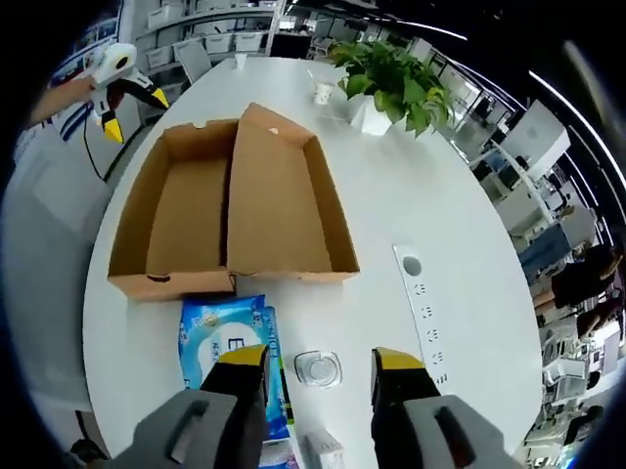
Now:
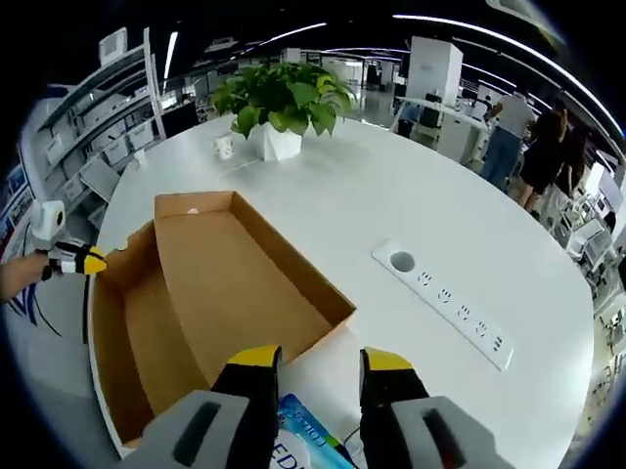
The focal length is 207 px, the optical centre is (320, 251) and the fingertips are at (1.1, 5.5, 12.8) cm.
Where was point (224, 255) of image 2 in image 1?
[283, 175]
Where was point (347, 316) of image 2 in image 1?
[348, 272]
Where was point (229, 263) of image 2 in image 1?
[284, 183]
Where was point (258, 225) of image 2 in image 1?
[321, 170]
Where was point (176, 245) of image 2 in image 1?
[250, 147]
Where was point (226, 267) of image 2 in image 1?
[280, 184]
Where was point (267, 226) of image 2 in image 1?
[328, 174]
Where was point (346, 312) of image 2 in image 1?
[350, 268]
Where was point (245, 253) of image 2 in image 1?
[299, 184]
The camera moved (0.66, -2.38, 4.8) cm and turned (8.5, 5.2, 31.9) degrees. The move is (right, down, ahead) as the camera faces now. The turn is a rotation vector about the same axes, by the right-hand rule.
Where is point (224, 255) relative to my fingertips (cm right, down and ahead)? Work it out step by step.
In image 1: (283, 175)
Lens distortion: too large to triangulate
Estimated depth ≈ 25.8 cm
Right of the camera ≈ -12.9 cm
Down from the camera ≈ 0.5 cm
Offset = (right, down, depth) - fingertips = (-12.9, 0.5, 25.8) - (1.1, 5.5, 12.8) = (-14.0, -5.0, 13.0) cm
Would closing now pinch that exact spot? no
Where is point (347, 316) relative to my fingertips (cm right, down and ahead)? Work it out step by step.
In image 1: (348, 272)
Lens distortion: too large to triangulate
Estimated depth ≈ 21.4 cm
Right of the camera ≈ 3.0 cm
Down from the camera ≈ 7.1 cm
Offset = (right, down, depth) - fingertips = (3.0, 7.1, 21.4) - (1.1, 5.5, 12.8) = (1.9, 1.6, 8.6) cm
Would closing now pinch that exact spot? no
